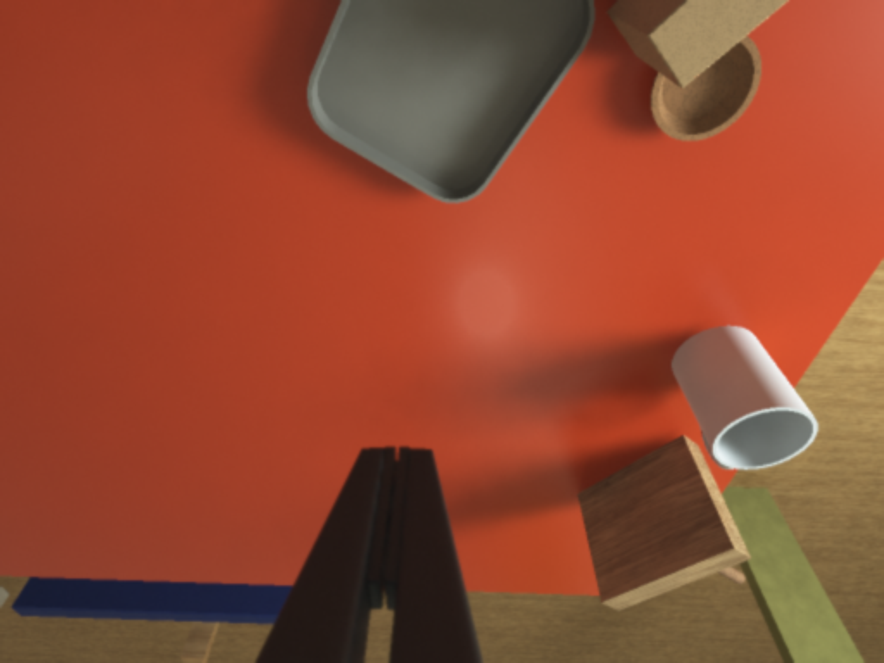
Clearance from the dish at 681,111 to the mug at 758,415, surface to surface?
About 190 millimeters
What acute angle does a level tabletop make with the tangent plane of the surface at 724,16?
About 0 degrees
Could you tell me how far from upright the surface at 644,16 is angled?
About 0 degrees
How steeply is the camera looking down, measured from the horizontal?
About 51 degrees
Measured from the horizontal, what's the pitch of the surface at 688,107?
About 0 degrees
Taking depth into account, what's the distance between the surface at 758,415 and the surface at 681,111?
About 286 millimeters
